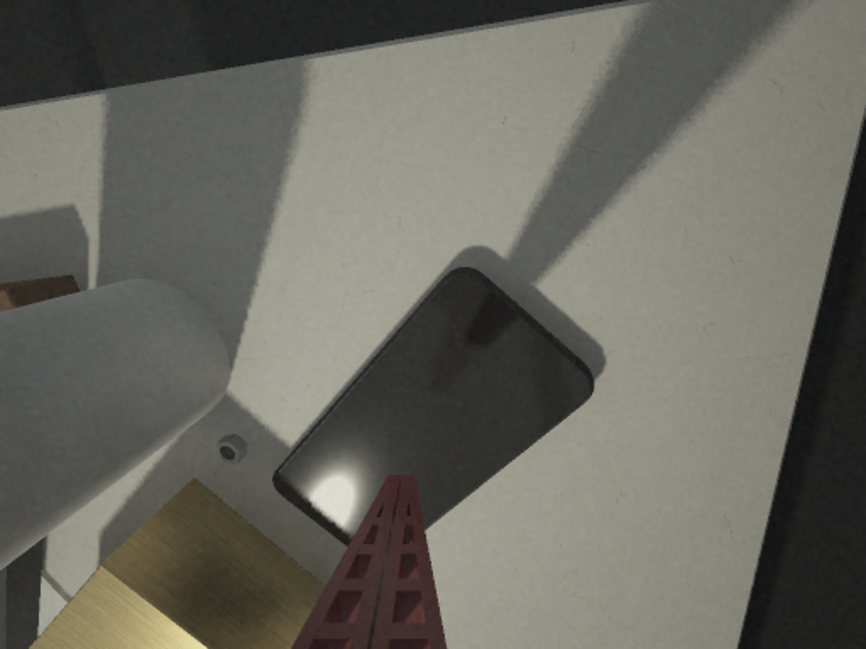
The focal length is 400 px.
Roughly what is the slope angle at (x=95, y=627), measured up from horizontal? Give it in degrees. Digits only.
0
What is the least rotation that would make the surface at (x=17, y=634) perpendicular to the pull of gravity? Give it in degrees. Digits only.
90
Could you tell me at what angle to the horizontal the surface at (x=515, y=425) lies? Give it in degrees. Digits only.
0
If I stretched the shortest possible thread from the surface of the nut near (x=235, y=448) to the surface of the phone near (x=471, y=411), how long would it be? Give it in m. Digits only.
0.019
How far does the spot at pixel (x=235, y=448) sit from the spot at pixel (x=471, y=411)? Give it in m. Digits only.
0.121
